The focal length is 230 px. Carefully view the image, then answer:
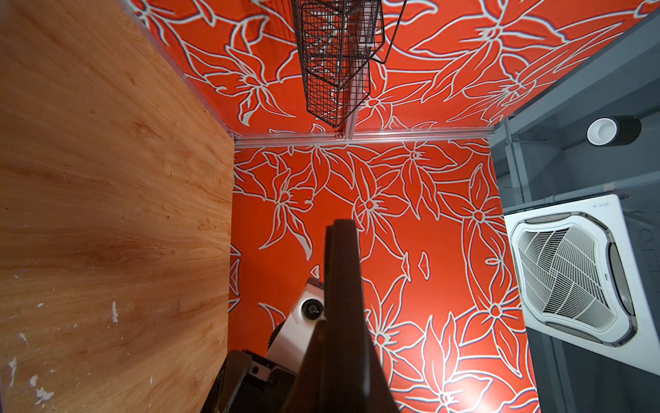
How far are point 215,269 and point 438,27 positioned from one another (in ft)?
2.35

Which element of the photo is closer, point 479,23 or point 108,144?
point 108,144

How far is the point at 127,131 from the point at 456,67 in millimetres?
673

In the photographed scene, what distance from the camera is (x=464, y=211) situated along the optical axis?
2.687ft

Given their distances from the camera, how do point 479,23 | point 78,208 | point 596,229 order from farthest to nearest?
point 596,229
point 479,23
point 78,208

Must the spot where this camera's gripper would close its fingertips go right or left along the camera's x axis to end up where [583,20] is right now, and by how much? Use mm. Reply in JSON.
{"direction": "right", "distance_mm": 485}

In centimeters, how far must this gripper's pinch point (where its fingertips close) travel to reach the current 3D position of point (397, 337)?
76.6

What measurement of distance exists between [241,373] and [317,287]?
0.09 meters

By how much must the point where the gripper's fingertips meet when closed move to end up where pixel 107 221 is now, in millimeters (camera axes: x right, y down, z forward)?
(-305, -22, 216)

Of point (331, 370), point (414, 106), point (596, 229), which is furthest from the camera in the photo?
point (596, 229)

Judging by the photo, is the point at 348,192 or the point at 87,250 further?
the point at 348,192

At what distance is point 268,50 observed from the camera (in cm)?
49.0

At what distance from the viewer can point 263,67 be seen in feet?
1.75

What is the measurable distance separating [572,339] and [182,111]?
2.59 meters

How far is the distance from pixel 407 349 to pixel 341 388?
818 millimetres

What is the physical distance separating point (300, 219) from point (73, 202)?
56.8 cm

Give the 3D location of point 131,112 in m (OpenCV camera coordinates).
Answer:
(-0.315, -0.124, 0.356)

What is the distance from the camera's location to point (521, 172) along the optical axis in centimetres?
246.4

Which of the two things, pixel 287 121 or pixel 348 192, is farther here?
pixel 348 192

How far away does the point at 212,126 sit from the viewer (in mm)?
618

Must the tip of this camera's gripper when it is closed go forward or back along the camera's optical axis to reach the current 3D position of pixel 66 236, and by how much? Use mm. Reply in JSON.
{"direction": "forward", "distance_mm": 166}

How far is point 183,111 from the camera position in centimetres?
49.0

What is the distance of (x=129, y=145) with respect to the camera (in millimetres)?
348

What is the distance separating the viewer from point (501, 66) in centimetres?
56.3

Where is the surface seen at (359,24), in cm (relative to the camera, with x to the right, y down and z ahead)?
(4.3, -29.4, 42.0)

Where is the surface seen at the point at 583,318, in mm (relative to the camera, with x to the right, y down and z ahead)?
(1695, 769, 1583)

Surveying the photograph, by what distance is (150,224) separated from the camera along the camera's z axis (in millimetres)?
384
